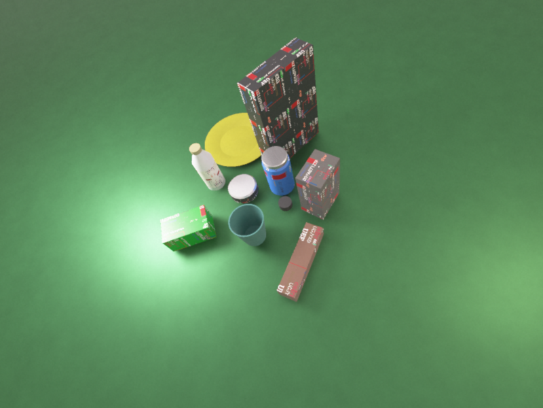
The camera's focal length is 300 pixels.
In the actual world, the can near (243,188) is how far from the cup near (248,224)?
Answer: 10.9cm.
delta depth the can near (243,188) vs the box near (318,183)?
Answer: 18.1cm.
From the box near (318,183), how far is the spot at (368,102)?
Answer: 46.7cm.
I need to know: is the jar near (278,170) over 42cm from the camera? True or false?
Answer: True.
